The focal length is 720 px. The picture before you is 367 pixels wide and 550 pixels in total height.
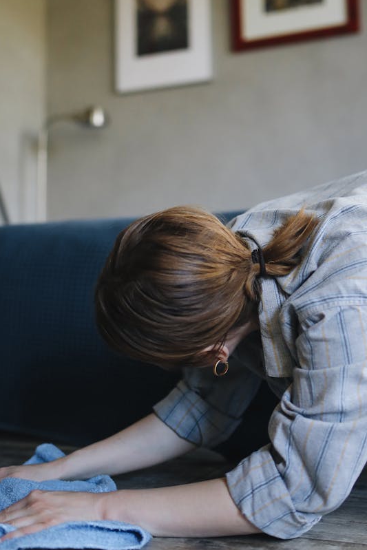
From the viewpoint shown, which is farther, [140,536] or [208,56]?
[208,56]

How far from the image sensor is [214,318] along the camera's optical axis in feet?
2.86

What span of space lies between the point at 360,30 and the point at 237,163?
81 cm

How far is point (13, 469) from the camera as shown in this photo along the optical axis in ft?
3.68

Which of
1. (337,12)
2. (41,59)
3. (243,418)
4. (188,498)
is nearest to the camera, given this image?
(188,498)

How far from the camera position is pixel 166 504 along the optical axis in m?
0.88

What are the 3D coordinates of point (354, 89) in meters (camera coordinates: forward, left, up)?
(3.26, -0.77, 0.83)

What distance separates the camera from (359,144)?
324 cm

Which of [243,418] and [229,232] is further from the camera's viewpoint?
[243,418]

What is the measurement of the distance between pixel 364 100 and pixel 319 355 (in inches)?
104

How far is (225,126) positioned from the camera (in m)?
3.51

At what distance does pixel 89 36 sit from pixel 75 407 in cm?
285

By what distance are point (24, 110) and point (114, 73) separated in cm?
51

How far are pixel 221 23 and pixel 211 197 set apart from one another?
856 millimetres

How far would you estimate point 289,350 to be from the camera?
0.91 meters

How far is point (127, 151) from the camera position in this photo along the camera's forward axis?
3.74 m

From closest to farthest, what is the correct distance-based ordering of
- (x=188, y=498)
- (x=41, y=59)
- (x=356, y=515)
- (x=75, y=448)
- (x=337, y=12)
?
(x=188, y=498) < (x=356, y=515) < (x=75, y=448) < (x=337, y=12) < (x=41, y=59)

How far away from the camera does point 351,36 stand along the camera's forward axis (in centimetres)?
327

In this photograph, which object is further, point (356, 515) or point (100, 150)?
point (100, 150)

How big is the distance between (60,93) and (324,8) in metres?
1.47

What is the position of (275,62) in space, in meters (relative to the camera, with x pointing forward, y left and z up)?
(3.42, -0.44, 1.00)

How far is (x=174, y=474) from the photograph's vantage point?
1.26 meters

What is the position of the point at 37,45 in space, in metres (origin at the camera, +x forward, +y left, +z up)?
(3.89, 0.79, 1.24)
